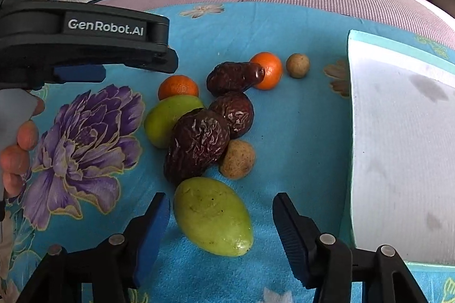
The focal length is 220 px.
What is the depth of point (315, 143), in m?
0.153
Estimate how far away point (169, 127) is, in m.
0.154
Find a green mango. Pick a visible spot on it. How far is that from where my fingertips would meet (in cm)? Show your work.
Where the fingertips would meet: pixel (221, 201), depth ~ 12.9 cm
Green mango: pixel (212, 216), depth ~ 10.5 cm
Forward = object depth - fingertip depth = 10.5 - 12.9 = -2.4 cm
Right of the fingertips ~ -0.4 cm
Down from the fingertips ~ 0.1 cm
Total distance = sqrt(forward**2 + right**2 + down**2) = sqrt((-2.4)**2 + (-0.4)**2 + 0.1**2) = 2.4 cm
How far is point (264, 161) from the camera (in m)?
0.152
